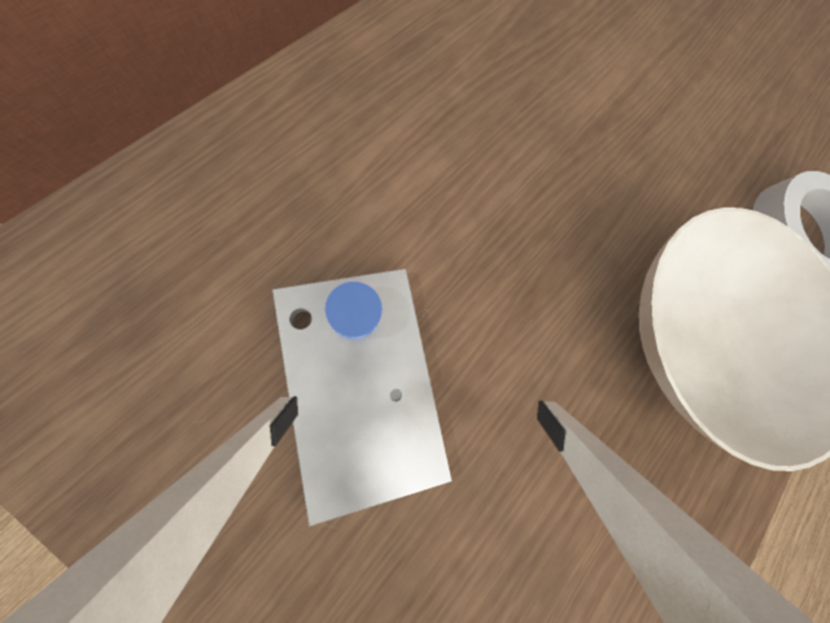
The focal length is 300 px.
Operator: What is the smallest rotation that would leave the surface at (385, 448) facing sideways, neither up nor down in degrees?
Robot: 90
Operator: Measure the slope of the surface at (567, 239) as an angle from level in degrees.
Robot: 0
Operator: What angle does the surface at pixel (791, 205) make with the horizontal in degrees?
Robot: 0
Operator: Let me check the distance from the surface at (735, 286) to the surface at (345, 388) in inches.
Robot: 14
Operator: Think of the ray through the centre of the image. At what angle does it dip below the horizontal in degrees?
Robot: 76
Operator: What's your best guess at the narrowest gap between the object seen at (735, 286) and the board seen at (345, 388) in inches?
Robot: 6
